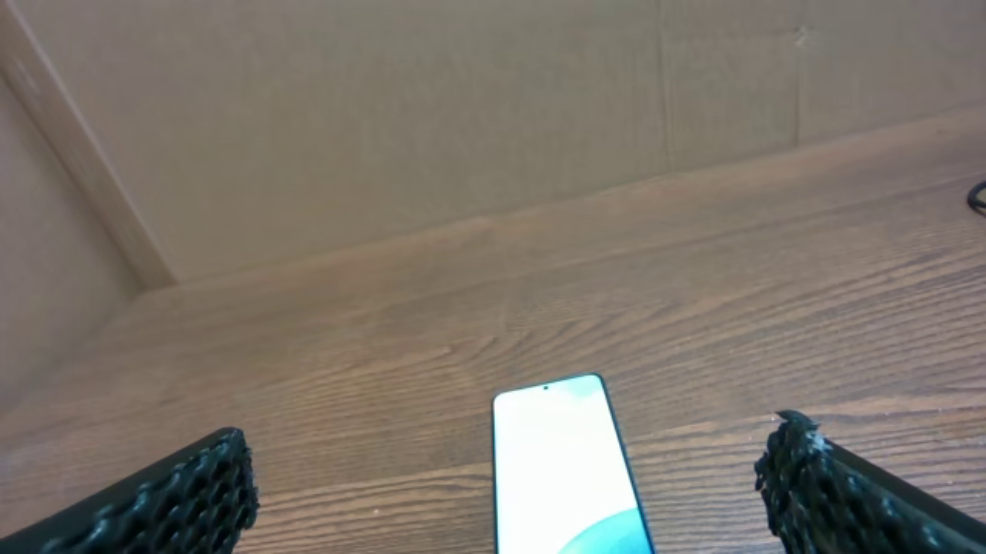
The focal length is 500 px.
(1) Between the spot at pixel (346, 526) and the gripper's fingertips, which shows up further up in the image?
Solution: The gripper's fingertips
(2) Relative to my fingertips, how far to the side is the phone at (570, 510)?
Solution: Right by 3.9 centimeters
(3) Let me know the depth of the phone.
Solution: 25.2 centimeters
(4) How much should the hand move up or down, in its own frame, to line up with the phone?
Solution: Down by 14.4 centimeters
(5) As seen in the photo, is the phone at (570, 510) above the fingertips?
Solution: No
